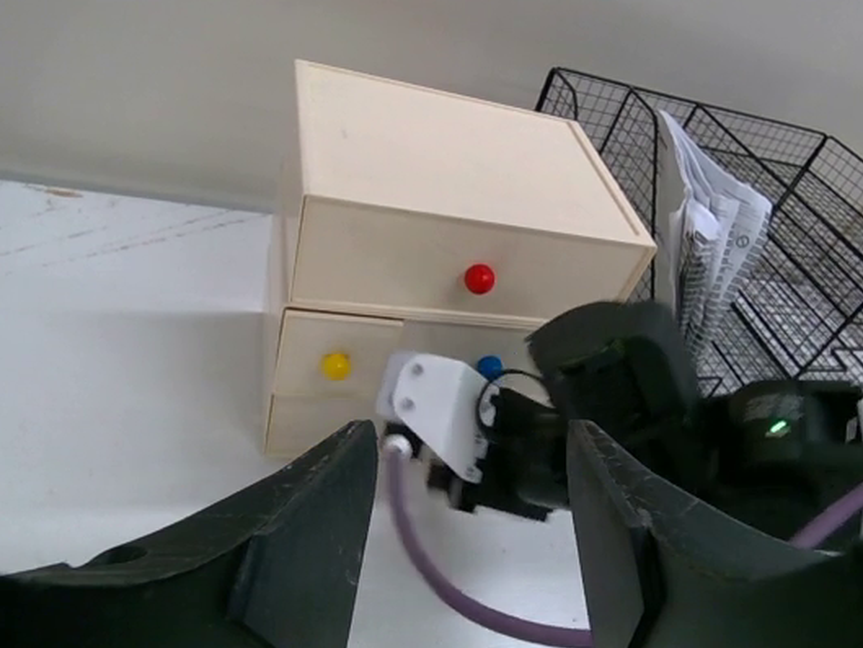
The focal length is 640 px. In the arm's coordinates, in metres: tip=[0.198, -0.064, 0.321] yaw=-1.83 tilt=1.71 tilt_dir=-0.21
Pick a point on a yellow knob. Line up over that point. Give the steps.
Yellow knob: pixel (333, 363)
Spot straight below the gripper: below the image
Offset right in the image ≈ -0.037 m
Offset up in the image ≈ 0.207 m
Image right, in the arm's axes = (cos(yaw), sin(yaw)) = (cos(-1.83), sin(-1.83)) = (-0.256, -0.967)
Image up, in the arm's axes = (-sin(yaw), cos(yaw)) = (0.967, -0.256)
Move = offset right × image right + offset up × image up = -0.037 × (-0.256, -0.967) + 0.207 × (0.967, -0.256) = (0.210, -0.017) m
Goal = tip + move = (0.198, -0.064) + (0.210, -0.017) = (0.408, -0.081) m
Distance to move = √(0.210² + (-0.017)²) = 0.211 m
Already lined up (within 0.02 m)? 0.211 ≥ 0.02, so no
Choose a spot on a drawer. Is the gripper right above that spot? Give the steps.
Drawer: pixel (312, 337)
Spot straight below the gripper: below the image
Offset right in the image ≈ -0.055 m
Offset up in the image ≈ 0.210 m
Image right, in the arm's axes = (cos(yaw), sin(yaw)) = (cos(-1.83), sin(-1.83)) = (-0.256, -0.967)
Image up, in the arm's axes = (-sin(yaw), cos(yaw)) = (0.967, -0.256)
Move = offset right × image right + offset up × image up = -0.055 × (-0.256, -0.967) + 0.210 × (0.967, -0.256) = (0.217, -0.001) m
Goal = tip + move = (0.198, -0.064) + (0.217, -0.001) = (0.415, -0.065) m
Distance to move = √(0.217² + (-0.001)²) = 0.217 m
Lined up (within 0.02 m)? 0.217 ≥ 0.02, so no
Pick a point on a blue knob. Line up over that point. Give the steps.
Blue knob: pixel (493, 361)
Spot straight below the gripper: below the image
Offset right in the image ≈ 0.071 m
Offset up in the image ≈ 0.243 m
Image right, in the arm's axes = (cos(yaw), sin(yaw)) = (cos(-1.83), sin(-1.83)) = (-0.256, -0.967)
Image up, in the arm's axes = (-sin(yaw), cos(yaw)) = (0.967, -0.256)
Move = offset right × image right + offset up × image up = 0.071 × (-0.256, -0.967) + 0.243 × (0.967, -0.256) = (0.217, -0.131) m
Goal = tip + move = (0.198, -0.064) + (0.217, -0.131) = (0.415, -0.195) m
Distance to move = √(0.217² + (-0.131)²) = 0.253 m
Already lined up (within 0.02 m)? 0.253 ≥ 0.02, so no
